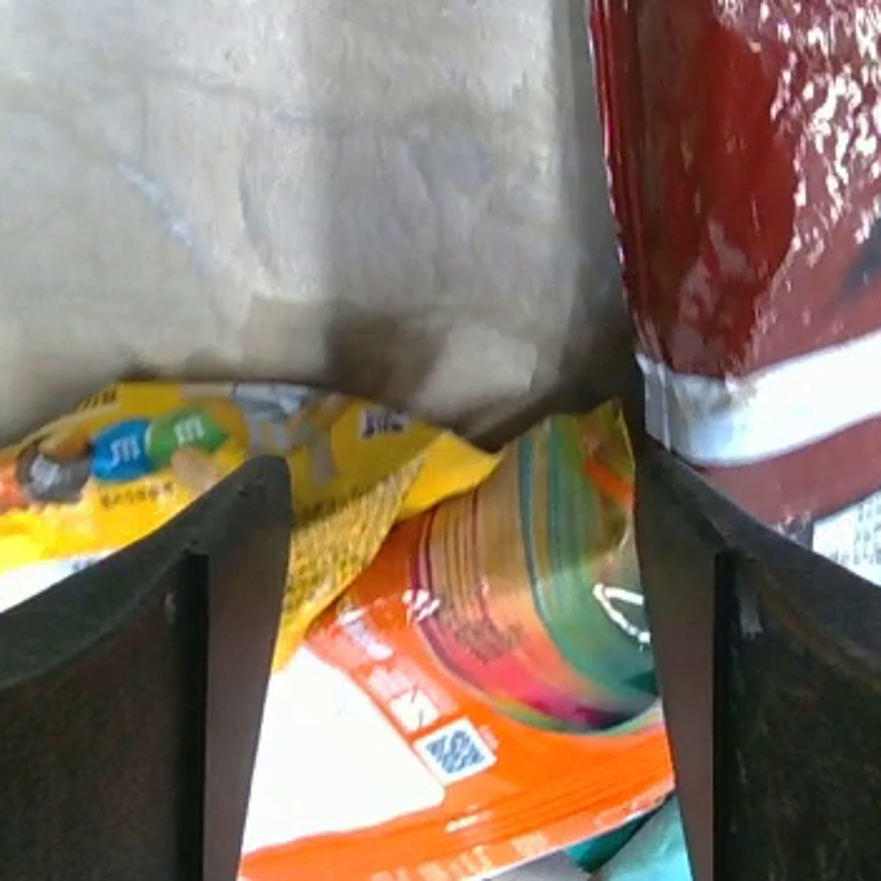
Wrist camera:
the small yellow packet left-right relation to gripper = left
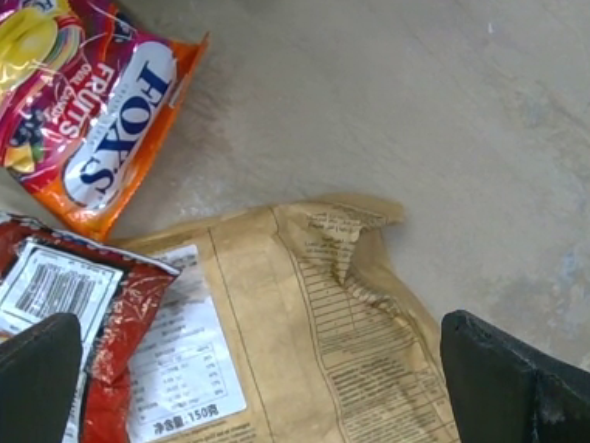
the fruit candy packet at <25, 73> left-right relation to gripper = left
